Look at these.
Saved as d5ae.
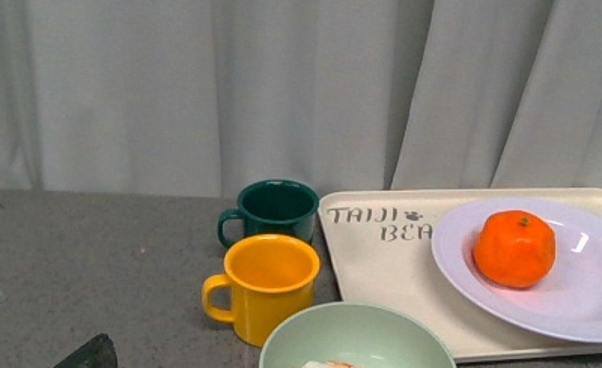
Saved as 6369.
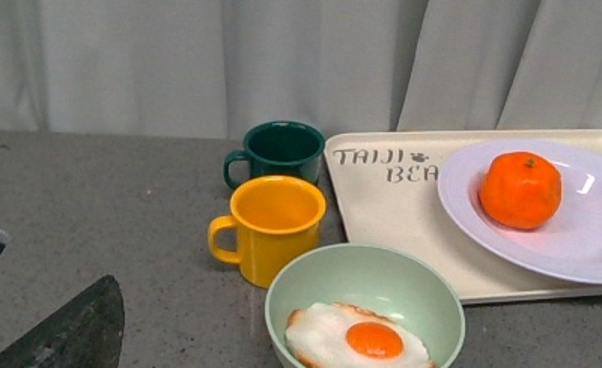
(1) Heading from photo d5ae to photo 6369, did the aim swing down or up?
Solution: down
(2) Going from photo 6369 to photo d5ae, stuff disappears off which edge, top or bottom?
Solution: bottom
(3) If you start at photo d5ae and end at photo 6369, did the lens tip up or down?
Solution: down
